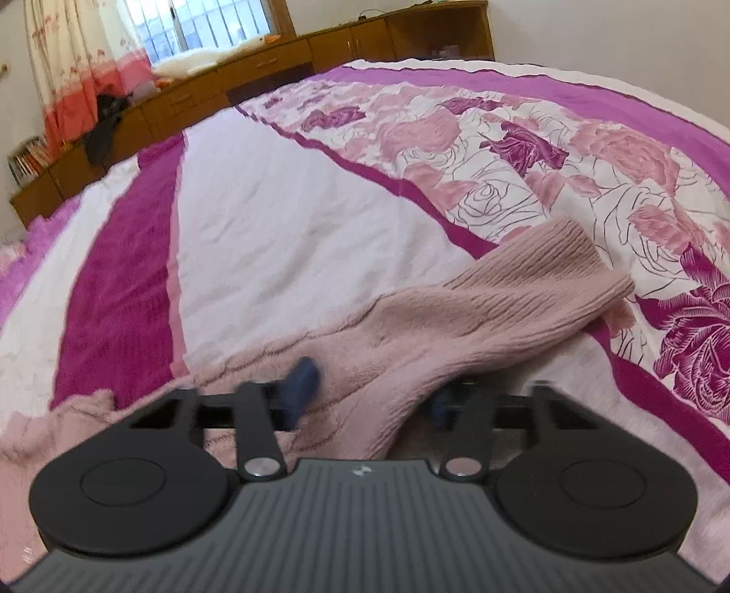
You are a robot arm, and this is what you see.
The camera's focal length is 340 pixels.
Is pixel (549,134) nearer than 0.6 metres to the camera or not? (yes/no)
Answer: yes
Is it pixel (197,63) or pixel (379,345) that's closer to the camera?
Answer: pixel (379,345)
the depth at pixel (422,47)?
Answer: 1.71 metres
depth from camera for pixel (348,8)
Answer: 2.01 metres
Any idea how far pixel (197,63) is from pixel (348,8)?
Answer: 1.25 metres
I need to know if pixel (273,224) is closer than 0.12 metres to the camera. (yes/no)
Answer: no
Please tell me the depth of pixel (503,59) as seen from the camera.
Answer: 1.44 metres
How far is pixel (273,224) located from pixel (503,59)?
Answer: 1.87 metres
